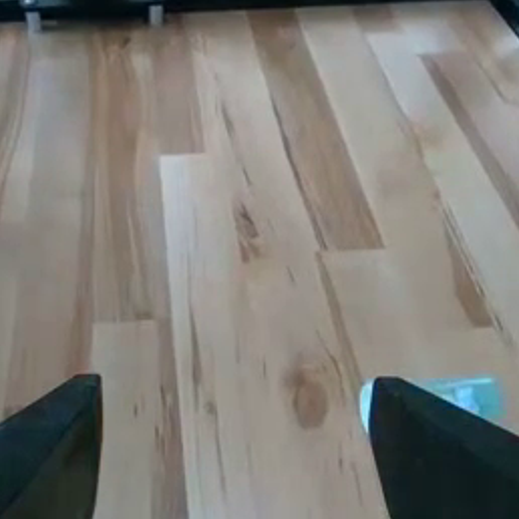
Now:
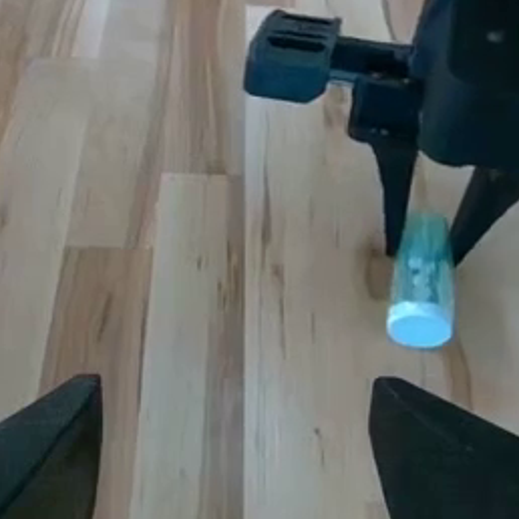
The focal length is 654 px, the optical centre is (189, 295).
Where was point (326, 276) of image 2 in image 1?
[257, 408]
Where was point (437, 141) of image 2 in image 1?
moved
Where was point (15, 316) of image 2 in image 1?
out of view
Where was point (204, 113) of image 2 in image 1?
[128, 261]
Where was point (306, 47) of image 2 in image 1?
moved
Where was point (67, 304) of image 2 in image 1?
hidden
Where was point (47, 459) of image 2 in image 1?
on the gripper
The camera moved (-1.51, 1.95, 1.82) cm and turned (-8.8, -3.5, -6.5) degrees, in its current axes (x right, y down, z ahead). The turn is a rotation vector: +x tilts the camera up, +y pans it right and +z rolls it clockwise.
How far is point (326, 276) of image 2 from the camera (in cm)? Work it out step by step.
In image 1: (257, 408)
Lens distortion: small
Corrected for the turn = (257, 408) rotated by (8.8, 3.5, 6.5) degrees = (289, 316)
Disparity in y = 316 - 276 = 40 px
Pixels from centre = 316 - 295 = 21 px
Depth = (focal length · move down - pixels from centre · move ahead) / disparity = (654 · 1.95 - 21 · 1.82) / 40 = (1275.3 - 38.22) / 40 = 1237.08 / 40 = 30.9 cm
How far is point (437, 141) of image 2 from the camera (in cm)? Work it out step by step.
In image 1: it moved, so can't triangulate
Estimated depth ≈ 21.0 cm
